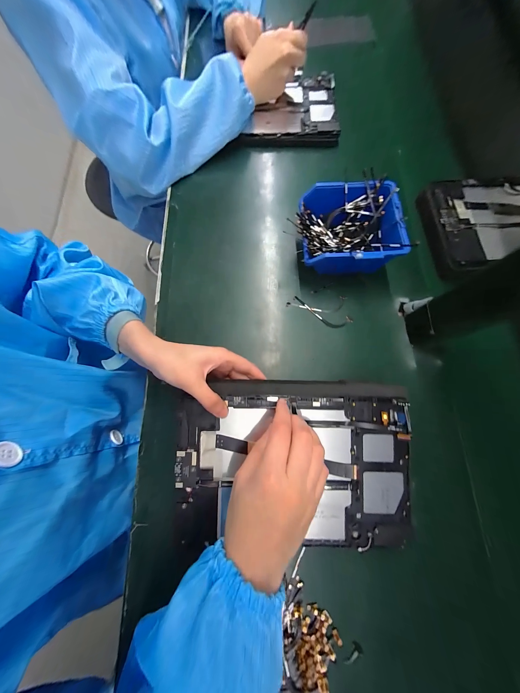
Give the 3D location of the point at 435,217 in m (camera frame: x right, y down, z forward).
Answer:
(0.265, -0.195, 0.334)

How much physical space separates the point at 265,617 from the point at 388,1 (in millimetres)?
1411

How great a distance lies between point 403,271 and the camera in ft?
1.245

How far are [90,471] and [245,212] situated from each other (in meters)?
0.400

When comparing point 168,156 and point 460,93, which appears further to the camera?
point 460,93

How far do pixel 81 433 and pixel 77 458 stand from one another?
22 mm

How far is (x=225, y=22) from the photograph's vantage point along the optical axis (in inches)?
16.72

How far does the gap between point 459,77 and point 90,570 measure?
1.371 metres

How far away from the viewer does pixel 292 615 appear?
0.226 m

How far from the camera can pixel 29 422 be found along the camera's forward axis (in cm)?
18.4

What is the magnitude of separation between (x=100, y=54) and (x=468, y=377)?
678 millimetres

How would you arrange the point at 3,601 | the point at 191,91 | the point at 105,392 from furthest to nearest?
the point at 191,91
the point at 105,392
the point at 3,601

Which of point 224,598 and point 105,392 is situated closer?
point 224,598

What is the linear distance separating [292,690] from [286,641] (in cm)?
3.4

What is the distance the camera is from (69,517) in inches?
7.47

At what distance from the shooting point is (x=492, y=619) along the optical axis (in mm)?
287

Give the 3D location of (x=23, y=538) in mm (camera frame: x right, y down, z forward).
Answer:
(-169, 138, 158)

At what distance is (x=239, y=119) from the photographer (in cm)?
36.2

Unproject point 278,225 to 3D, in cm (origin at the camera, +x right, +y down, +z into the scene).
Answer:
(2.9, -19.1, 34.9)

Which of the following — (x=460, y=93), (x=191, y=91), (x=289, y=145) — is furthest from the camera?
(x=460, y=93)

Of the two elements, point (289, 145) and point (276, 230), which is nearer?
point (276, 230)

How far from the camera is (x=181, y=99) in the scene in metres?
0.326

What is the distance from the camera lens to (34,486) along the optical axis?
6.79 inches
